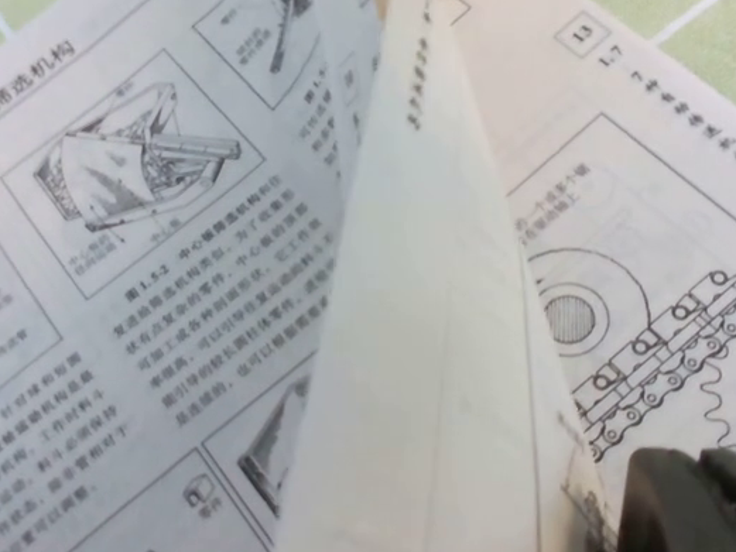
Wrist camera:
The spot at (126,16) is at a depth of 22.2 centimeters.
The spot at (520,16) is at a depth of 19.0 centimeters.
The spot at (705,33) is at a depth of 19.5 centimeters.
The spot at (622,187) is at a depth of 16.9 centimeters.
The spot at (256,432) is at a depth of 16.7 centimeters.
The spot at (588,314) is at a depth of 16.2 centimeters.
